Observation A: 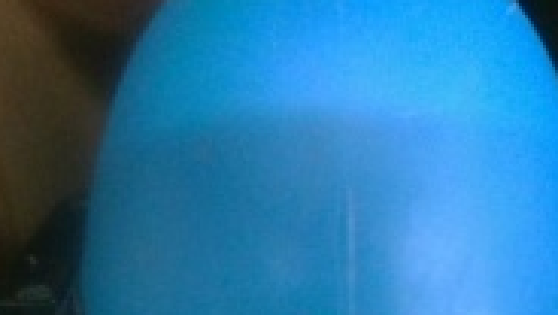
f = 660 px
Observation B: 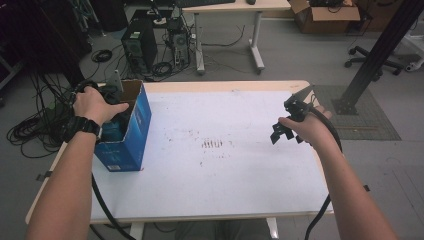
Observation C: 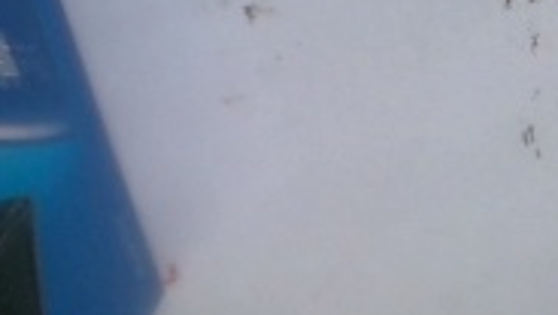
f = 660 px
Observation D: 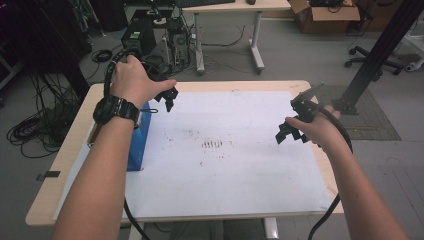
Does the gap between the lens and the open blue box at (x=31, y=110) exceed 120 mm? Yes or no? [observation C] yes
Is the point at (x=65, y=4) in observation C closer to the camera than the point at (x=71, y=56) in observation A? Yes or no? no
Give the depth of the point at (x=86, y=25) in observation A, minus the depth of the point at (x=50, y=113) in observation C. -116 mm
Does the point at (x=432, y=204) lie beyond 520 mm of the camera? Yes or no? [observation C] no
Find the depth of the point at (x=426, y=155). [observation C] roughly 324 mm
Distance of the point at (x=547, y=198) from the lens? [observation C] roughly 328 mm
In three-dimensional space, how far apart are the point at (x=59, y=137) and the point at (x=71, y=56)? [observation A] roughly 33 mm
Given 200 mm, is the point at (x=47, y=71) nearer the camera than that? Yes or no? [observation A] yes
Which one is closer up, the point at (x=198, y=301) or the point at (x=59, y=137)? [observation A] the point at (x=198, y=301)
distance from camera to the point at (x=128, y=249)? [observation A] roughly 73 mm
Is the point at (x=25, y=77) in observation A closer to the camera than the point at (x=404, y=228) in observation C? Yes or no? yes
